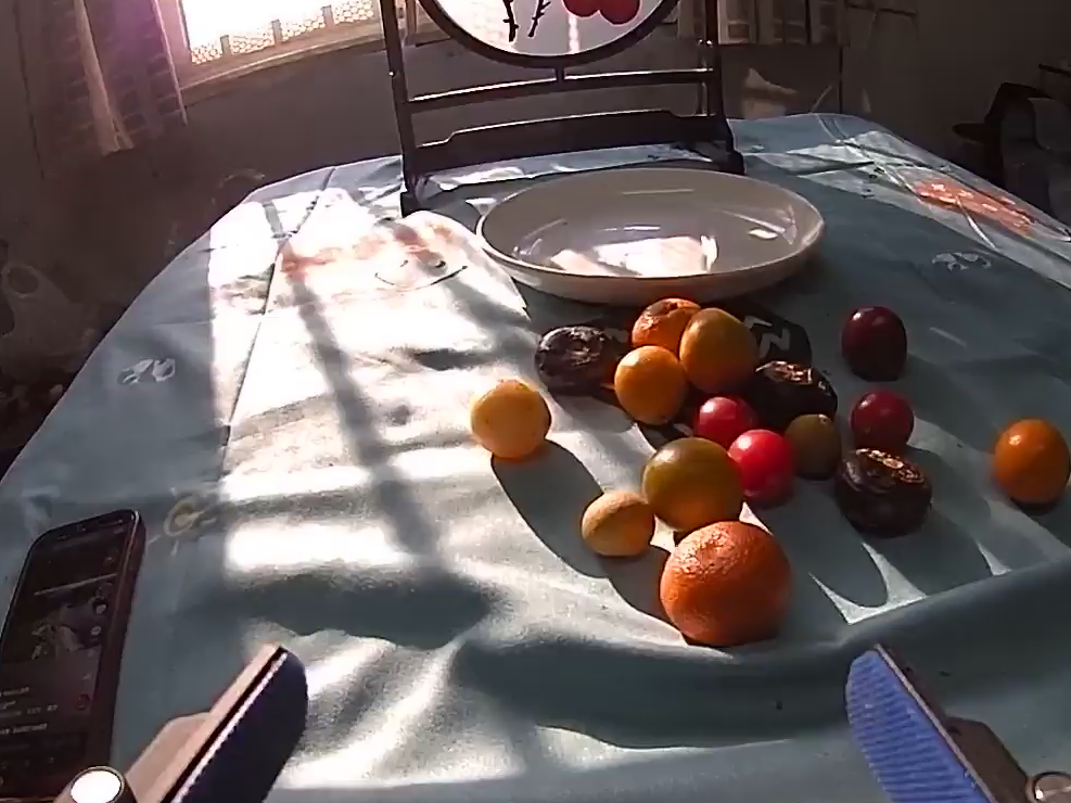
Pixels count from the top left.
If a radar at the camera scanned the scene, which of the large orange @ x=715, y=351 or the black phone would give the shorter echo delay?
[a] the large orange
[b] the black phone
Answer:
[b] the black phone
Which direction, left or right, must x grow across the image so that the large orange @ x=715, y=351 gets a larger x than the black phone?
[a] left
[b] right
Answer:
[b] right
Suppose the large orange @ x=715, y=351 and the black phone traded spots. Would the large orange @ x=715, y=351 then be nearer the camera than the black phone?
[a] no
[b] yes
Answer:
[b] yes
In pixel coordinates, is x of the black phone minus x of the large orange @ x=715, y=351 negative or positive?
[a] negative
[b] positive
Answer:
[a] negative
